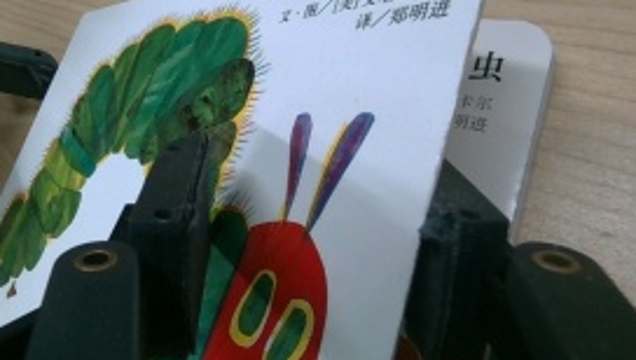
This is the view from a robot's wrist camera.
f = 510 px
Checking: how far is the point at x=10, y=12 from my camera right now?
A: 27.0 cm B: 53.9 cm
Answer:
A: 27.0 cm
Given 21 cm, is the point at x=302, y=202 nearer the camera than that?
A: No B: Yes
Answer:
B: Yes
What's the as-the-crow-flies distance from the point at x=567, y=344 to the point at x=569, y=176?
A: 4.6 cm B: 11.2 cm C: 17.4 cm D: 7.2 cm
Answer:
D: 7.2 cm
